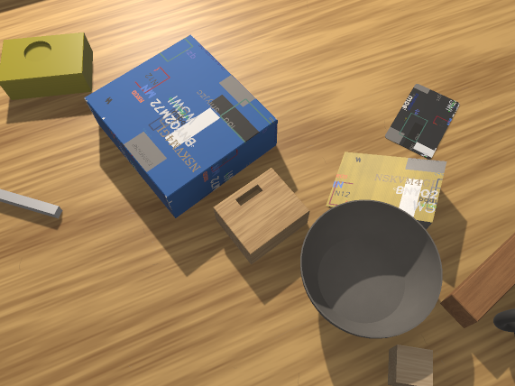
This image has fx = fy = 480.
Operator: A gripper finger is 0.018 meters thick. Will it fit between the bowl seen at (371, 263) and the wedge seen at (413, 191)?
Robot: no
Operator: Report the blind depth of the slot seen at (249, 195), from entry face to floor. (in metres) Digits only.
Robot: 0.011
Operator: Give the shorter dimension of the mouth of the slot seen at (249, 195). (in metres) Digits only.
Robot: 0.008
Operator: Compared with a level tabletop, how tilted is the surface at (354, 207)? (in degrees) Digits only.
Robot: 80
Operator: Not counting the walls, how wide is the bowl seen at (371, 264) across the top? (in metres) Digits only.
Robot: 0.116
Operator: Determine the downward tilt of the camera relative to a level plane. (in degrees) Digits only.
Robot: 65
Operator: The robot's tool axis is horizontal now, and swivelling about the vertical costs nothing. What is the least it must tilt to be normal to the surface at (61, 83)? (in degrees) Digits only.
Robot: 0
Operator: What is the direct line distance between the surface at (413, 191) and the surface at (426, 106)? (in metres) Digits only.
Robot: 0.129
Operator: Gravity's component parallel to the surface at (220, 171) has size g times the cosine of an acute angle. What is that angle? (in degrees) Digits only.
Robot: 0
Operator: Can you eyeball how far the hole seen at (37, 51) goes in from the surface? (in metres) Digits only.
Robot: 0.005
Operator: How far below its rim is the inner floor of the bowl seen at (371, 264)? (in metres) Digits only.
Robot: 0.045
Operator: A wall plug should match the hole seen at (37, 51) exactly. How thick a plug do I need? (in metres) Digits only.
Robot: 0.029
